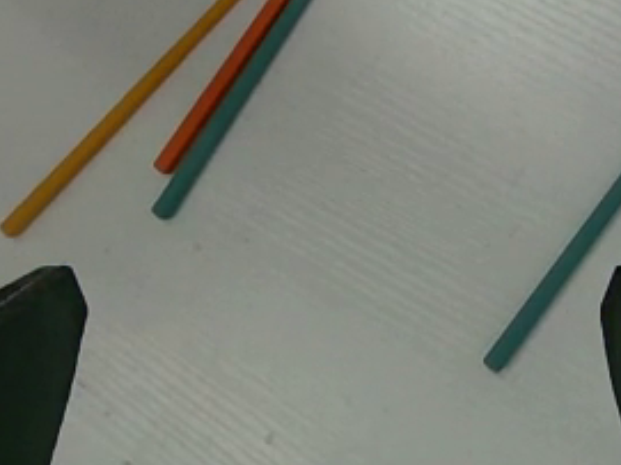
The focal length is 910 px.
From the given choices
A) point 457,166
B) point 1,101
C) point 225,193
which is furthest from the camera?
point 1,101

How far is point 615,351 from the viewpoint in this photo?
0.464 feet

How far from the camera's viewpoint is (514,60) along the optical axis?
0.32m

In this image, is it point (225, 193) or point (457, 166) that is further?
point (225, 193)

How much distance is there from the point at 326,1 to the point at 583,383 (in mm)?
165

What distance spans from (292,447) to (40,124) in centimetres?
16.5

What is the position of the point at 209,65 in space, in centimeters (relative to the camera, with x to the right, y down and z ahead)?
(-3.9, -6.5, 34.9)

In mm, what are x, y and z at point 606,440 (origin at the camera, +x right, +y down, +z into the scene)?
(99, 69, 305)

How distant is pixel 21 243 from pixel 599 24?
24.1 centimetres

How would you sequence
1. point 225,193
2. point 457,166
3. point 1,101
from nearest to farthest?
1. point 457,166
2. point 225,193
3. point 1,101

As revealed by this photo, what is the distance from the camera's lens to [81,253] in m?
0.37

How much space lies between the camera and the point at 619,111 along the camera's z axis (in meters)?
0.30

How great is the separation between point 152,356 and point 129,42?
125 millimetres

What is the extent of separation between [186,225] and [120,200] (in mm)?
31

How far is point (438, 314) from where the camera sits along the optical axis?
322mm

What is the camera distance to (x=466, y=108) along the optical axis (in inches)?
12.59

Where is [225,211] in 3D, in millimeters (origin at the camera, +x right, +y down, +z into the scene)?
(-32, -8, 347)

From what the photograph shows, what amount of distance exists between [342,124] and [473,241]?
64 mm

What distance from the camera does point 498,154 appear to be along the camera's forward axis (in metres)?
0.32

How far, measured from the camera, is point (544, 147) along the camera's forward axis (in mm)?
311

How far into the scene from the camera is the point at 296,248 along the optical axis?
338 mm
